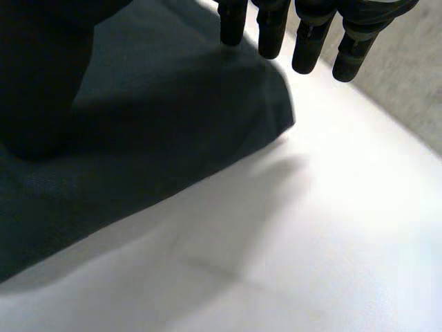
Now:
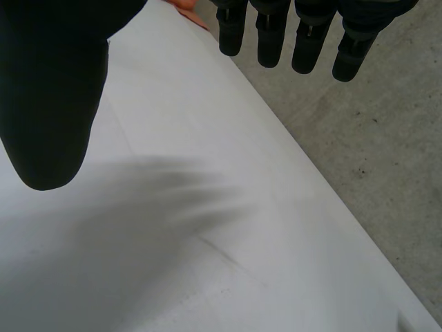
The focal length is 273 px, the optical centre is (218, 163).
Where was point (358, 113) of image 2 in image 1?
[426, 11]
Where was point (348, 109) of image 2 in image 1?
[409, 11]
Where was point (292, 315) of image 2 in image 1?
out of view
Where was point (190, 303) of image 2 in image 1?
out of view
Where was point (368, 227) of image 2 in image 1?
out of view
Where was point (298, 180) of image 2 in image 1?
[350, 123]
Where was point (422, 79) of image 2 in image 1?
out of view
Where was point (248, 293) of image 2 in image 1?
out of view
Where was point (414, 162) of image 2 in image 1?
out of view
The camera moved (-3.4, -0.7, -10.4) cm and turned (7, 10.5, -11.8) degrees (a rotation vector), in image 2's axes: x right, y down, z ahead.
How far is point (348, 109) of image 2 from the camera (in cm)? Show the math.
Same point in image 1: (409, 11)
Lens distortion: small
Without the rotation = (409, 11) rotated by (-7, -10.5, 11.8) degrees = (355, 95)
Shift in y = 95 - 109 = -14 px
Pixels from centre = 95 - 163 = -68 px
Depth = (focal length * move down - pixels from centre * move ahead) / shift = (273 * (-0.7) - (-68) * (-10.4)) / (-14) = (-191.1 - 707.2) / (-14) = -898.3 / (-14) = 64.2 cm
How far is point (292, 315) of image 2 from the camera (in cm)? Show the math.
Same point in image 1: out of view, so can't triangulate
Estimated depth: about 23.7 cm
